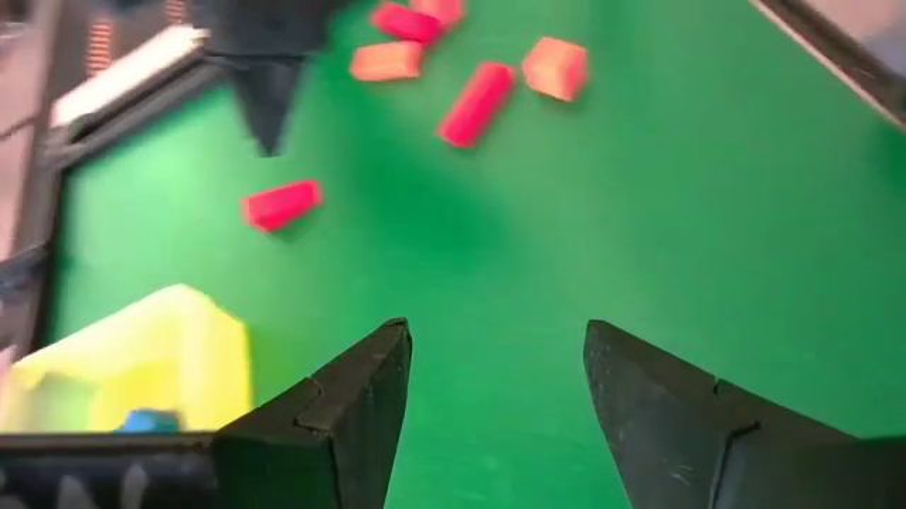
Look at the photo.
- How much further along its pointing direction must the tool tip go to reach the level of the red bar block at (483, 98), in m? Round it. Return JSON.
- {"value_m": 0.31}
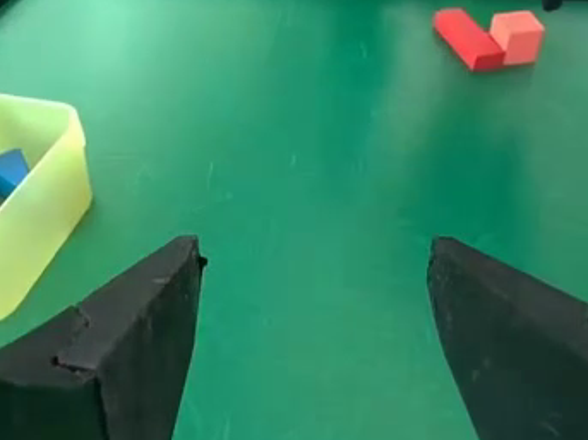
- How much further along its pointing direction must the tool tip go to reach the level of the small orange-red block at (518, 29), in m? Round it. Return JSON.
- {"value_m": 0.35}
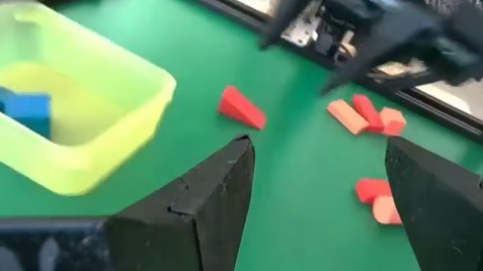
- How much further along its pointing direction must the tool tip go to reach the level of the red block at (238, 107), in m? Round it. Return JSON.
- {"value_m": 0.27}
